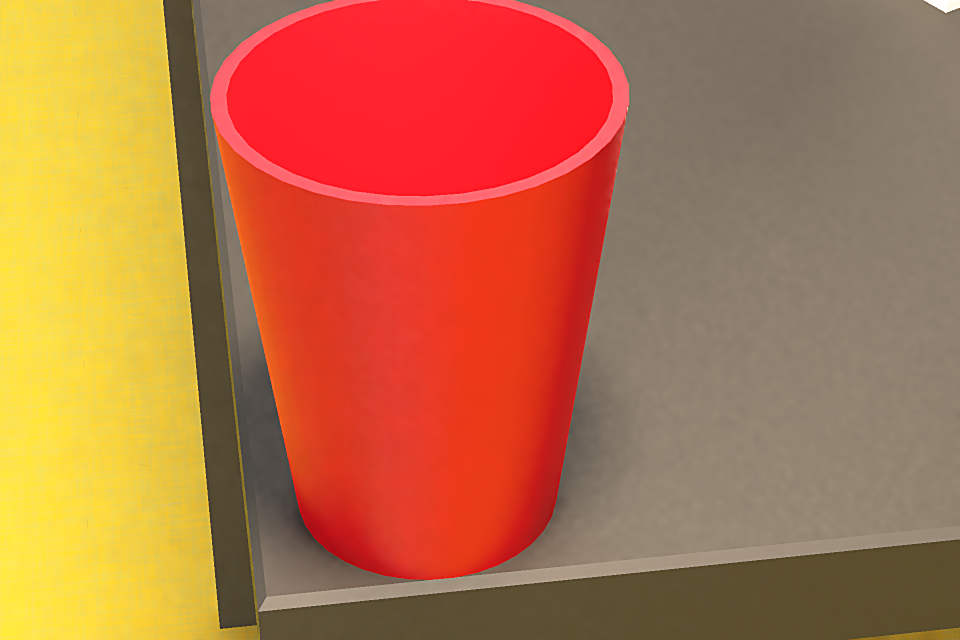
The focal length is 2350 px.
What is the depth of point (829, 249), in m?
0.578
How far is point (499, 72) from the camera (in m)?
0.479
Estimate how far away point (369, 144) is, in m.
0.488
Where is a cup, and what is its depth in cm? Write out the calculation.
Location: (422, 291)
Opposite edges: (251, 290), (594, 290)
Apparent span = 594 − 251 = 343 px
Physical span ≈ 6.6 cm
Depth = focal length × physical span / apparent span = 2350 × 6.6 / 343 = 45.2 cm
